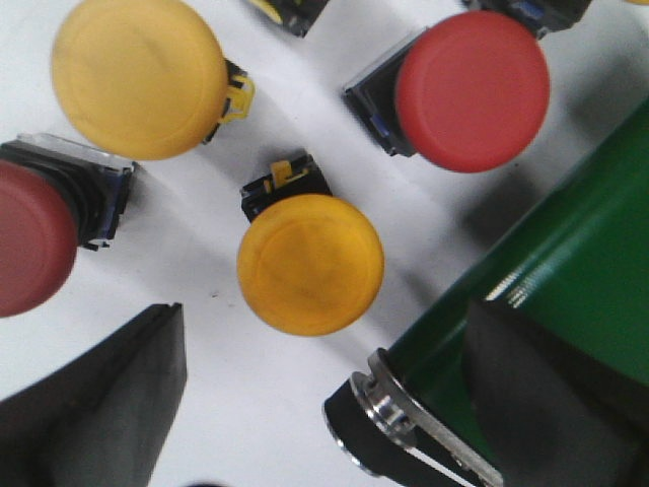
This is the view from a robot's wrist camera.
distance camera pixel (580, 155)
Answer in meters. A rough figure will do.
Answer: 0.21 m
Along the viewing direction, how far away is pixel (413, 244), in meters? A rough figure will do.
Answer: 0.21 m
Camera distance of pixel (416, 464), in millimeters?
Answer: 155 mm
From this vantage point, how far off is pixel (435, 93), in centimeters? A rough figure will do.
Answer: 12 cm
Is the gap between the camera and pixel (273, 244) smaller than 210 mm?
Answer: yep
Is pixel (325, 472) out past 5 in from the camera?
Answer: yep
